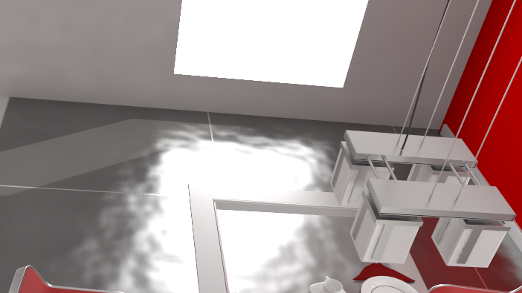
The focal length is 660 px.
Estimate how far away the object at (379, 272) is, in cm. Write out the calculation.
Endpoints: (354, 277), (414, 280)
Actual span: about 21.2 cm
Apparent span = sqrt((414 - 354)^2 + (280 - 277)^2) = 60 px
Depth = focal length * actual span / apparent span = 660 * 21.2 / 60 = 233.2 cm
